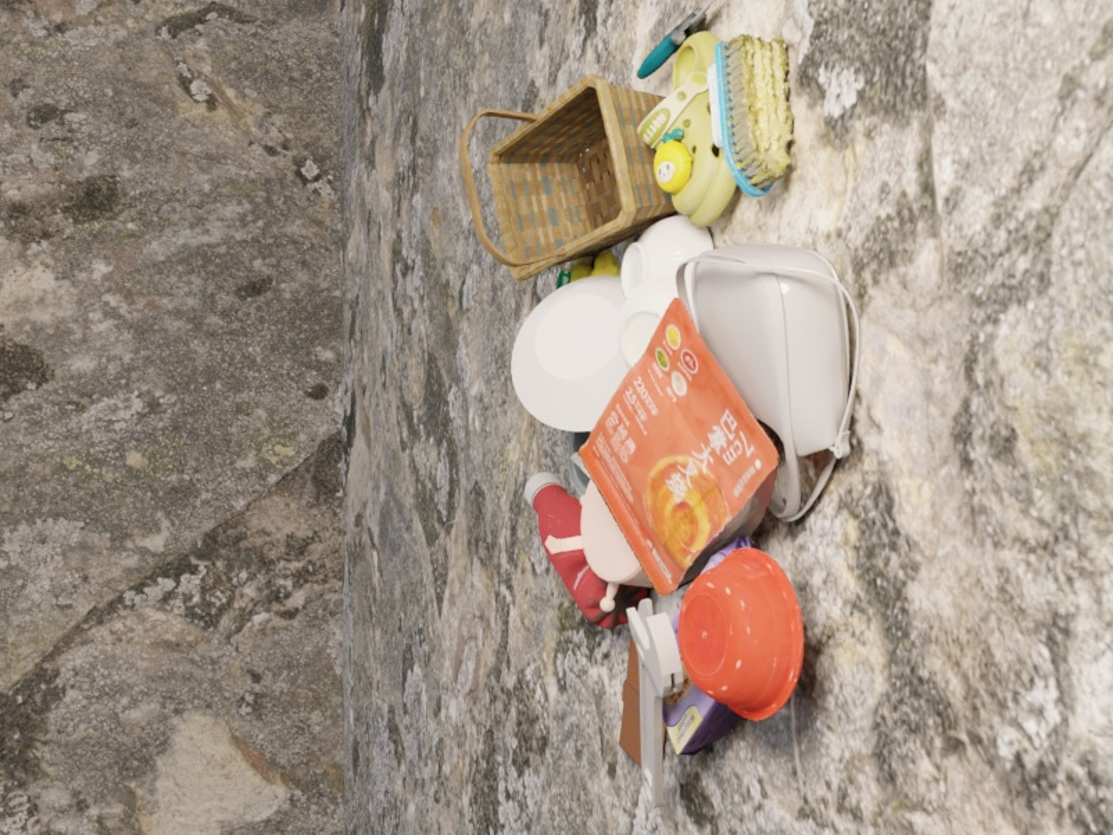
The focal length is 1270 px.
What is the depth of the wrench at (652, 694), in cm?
110.0
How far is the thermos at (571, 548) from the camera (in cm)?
137.9
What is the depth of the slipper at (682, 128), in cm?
116.2
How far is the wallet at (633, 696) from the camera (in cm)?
127.9
